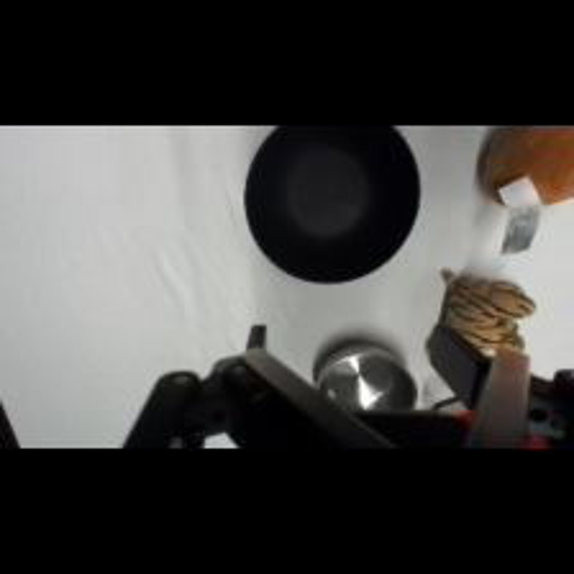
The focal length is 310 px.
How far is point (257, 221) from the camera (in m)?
0.335
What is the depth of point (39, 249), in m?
0.414
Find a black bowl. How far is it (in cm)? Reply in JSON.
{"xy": [326, 203], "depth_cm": 36.9}
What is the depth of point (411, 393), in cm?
42.1
